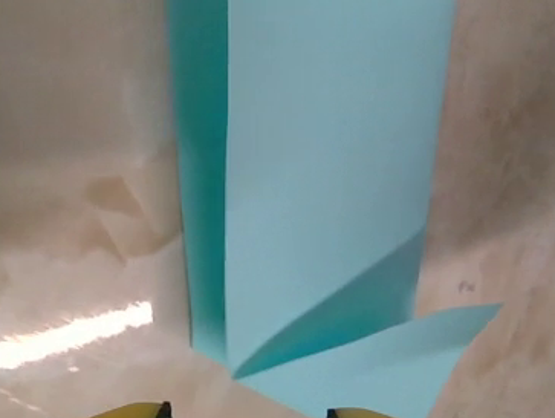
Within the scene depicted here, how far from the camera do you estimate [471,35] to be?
213 millimetres

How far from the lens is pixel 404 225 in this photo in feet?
0.65

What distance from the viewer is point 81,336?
132 millimetres

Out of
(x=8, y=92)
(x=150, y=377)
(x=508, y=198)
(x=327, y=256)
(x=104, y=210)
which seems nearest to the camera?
(x=8, y=92)

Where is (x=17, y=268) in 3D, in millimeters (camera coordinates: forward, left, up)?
(118, 52, -12)

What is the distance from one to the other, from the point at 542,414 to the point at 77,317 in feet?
1.11

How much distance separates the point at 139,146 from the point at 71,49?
25 millimetres

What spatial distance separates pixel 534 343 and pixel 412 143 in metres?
0.20

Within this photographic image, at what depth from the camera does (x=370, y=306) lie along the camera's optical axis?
0.638 ft

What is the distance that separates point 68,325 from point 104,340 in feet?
0.04

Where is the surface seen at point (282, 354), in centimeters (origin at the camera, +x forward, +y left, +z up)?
(16.9, -0.1, -4.1)

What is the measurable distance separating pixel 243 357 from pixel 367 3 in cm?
9.7

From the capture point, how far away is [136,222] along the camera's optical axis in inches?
5.32

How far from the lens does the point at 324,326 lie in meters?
0.18

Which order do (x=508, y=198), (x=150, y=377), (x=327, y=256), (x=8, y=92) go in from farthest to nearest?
(x=508, y=198) > (x=327, y=256) > (x=150, y=377) > (x=8, y=92)

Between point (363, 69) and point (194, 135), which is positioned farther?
point (363, 69)

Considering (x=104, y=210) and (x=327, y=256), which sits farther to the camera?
(x=327, y=256)

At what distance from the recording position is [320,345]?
18.0 cm

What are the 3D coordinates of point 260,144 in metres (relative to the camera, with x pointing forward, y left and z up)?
(0.144, 0.004, 0.015)

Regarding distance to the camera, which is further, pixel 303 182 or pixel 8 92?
pixel 303 182

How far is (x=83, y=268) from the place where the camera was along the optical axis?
128 millimetres

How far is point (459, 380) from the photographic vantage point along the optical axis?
27.8cm

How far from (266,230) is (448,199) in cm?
10.3
